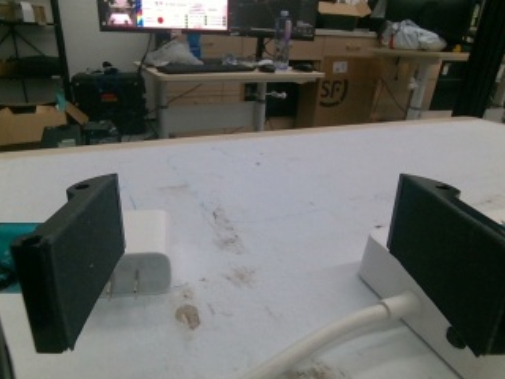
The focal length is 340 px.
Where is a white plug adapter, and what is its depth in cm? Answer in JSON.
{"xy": [141, 277], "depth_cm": 18.3}
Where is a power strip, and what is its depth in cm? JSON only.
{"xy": [384, 275], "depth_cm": 18.6}
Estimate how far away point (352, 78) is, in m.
2.71
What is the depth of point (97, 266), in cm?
8.5
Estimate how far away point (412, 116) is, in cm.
233.4
